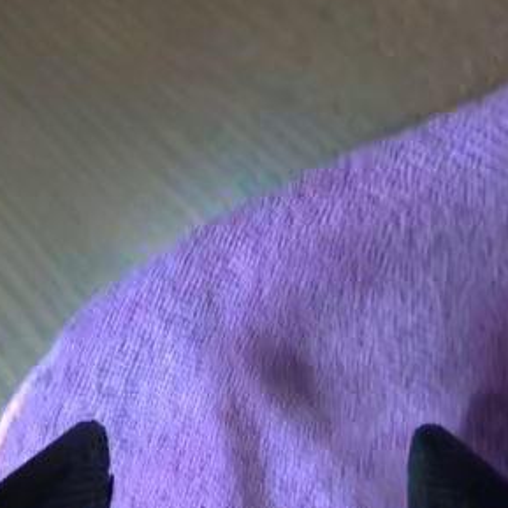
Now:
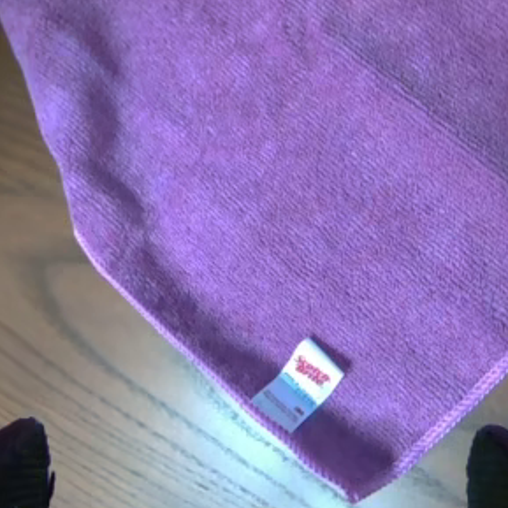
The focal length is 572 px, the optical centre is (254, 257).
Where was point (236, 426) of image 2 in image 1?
out of view
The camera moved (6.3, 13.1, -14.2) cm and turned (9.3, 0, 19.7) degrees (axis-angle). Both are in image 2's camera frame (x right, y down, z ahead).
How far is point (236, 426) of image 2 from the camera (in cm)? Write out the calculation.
In image 1: out of view, so can't triangulate
Depth by eye ≈ 24.9 cm
